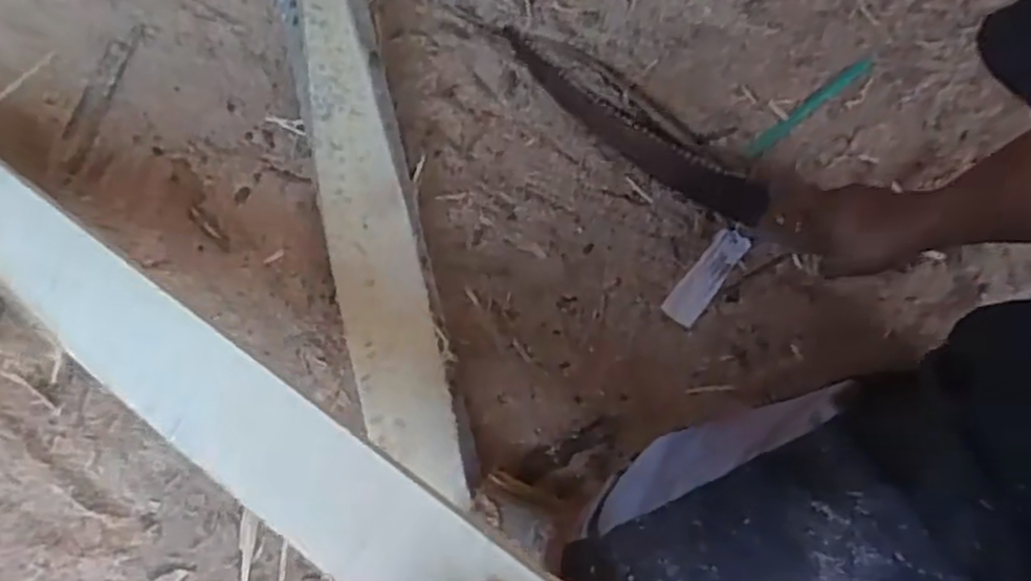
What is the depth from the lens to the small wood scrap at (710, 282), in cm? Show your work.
Edges: (740, 229), (672, 319)
Physical size across the line of sight ≈ 11.2 cm
Size in the image = sqrt((740 - 672)^2 + (319 - 229)^2) = 113 px
Focal length ≈ 820 px
Depth = focal length * physical size / size in the image = 820 * 11.2 / 113 = 81.3 cm
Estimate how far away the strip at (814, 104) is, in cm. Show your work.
Edges: (746, 156), (871, 58)
Physical size across the line of sight ≈ 16.9 cm
Size in the image = sqrt((871 - 746)^2 + (156 - 58)^2) = 159 px
Depth = focal length * physical size / size in the image = 820 * 16.9 / 159 = 87.2 cm
